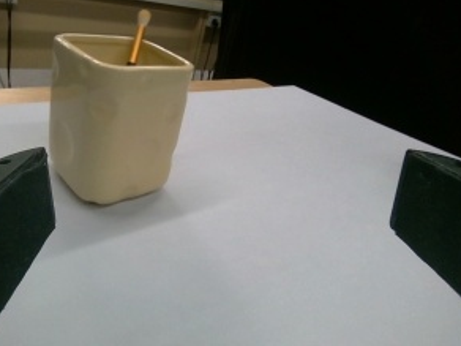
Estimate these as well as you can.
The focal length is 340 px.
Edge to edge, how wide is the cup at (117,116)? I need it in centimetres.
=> 9.7 centimetres
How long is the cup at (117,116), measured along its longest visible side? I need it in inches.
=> 5.4 inches
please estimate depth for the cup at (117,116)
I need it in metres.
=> 0.221 metres
